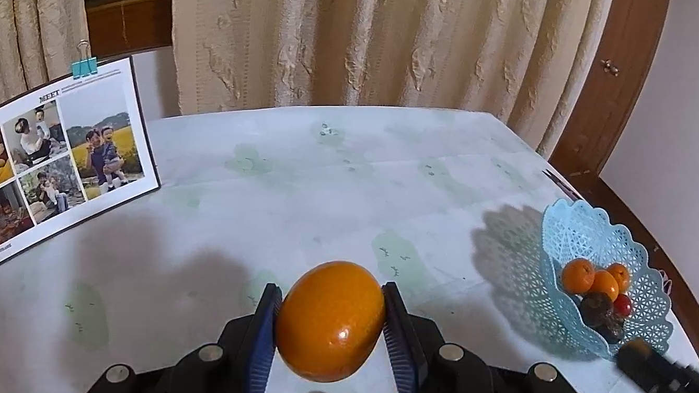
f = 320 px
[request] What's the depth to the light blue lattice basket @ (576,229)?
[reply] About 30.4 cm.
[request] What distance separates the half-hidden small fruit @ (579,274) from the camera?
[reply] About 24.7 cm from the camera.
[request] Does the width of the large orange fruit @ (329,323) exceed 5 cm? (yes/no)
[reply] no
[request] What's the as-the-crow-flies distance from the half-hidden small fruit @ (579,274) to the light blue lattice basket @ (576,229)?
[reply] Estimated: 8.4 cm.
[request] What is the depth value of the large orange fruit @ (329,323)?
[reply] About 9.5 cm from the camera.
